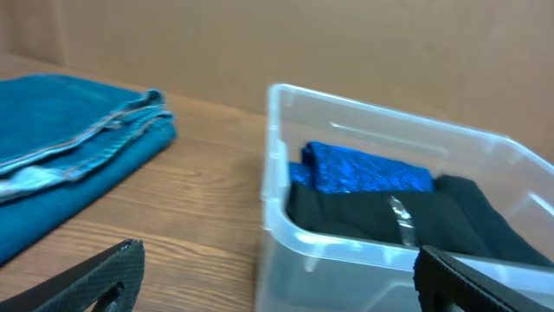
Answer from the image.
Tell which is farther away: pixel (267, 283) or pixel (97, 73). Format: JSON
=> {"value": "pixel (97, 73)"}
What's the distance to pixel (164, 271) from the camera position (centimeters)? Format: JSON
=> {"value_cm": 26.2}
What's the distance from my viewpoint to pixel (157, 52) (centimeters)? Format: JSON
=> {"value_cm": 57.5}
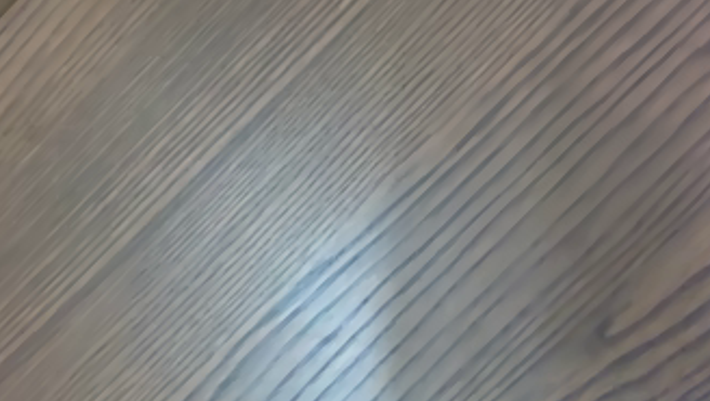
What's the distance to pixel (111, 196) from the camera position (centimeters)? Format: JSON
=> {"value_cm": 40.1}
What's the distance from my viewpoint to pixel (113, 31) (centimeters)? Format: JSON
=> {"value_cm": 41.2}
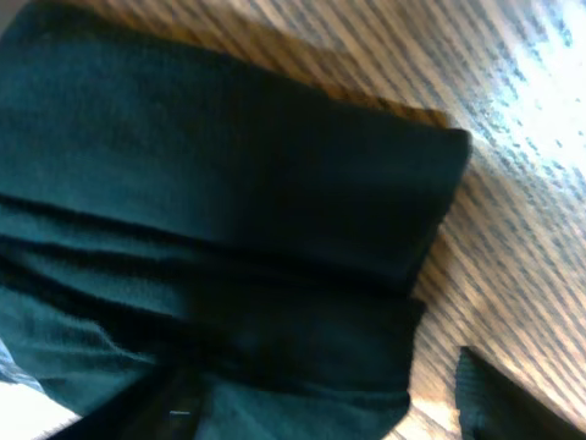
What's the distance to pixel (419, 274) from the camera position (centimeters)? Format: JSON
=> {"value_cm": 9.3}
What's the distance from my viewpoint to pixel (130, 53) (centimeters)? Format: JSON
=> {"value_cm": 8.7}
